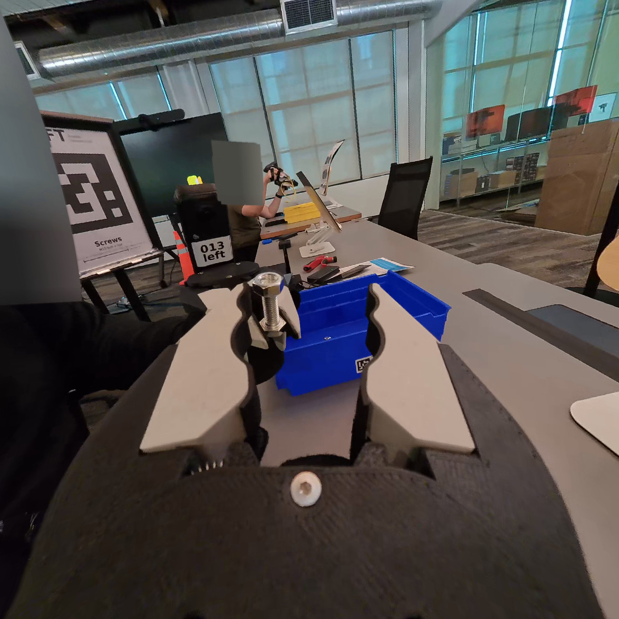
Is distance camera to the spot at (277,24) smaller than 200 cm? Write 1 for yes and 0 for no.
0
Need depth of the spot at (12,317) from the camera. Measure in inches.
10.8 in.
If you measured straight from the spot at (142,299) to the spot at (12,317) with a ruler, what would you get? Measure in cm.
368.0 cm.
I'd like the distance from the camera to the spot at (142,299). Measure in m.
3.425 m.
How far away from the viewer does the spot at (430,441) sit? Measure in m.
0.062 m.
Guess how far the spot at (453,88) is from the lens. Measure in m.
4.276 m.
